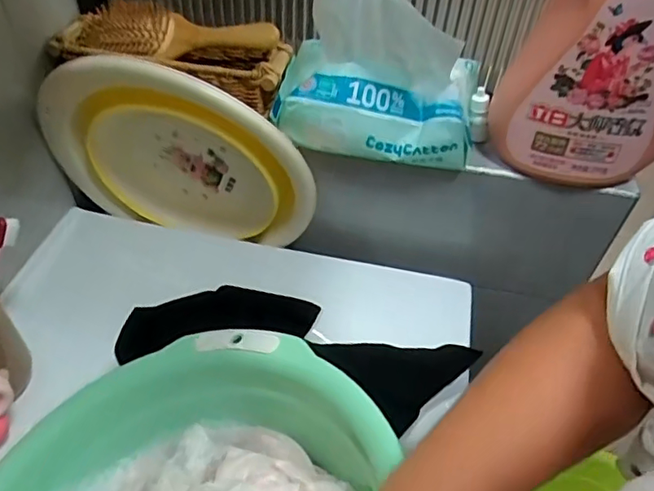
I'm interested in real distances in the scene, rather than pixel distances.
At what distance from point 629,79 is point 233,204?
424mm

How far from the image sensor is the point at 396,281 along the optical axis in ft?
2.173

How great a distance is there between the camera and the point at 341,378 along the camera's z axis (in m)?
0.441

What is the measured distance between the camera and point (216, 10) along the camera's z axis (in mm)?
645

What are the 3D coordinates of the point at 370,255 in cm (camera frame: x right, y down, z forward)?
(5.4, 1.3, 70.3)

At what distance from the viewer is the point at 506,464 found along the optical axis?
292 millimetres

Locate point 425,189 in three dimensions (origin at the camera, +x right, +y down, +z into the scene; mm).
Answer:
(106, -60, 602)

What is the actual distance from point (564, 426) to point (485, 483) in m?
0.053

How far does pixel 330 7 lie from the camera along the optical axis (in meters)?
0.504

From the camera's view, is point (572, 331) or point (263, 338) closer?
point (572, 331)

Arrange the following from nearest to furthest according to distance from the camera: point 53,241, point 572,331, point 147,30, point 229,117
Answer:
1. point 572,331
2. point 229,117
3. point 147,30
4. point 53,241

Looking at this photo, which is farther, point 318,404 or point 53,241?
point 53,241

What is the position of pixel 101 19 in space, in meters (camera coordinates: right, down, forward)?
(-0.236, -0.237, 0.596)

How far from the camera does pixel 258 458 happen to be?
0.450 metres

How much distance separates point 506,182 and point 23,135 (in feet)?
1.759

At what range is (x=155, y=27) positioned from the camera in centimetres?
58.6

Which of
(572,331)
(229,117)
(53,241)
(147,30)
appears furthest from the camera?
(53,241)

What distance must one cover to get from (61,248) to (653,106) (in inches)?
25.06

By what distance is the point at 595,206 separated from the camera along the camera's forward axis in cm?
57.7

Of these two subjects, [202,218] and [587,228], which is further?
[202,218]

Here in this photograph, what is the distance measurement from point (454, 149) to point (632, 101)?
15.8 centimetres

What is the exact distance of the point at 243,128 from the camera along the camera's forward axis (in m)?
0.518

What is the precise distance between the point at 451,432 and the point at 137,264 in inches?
17.95
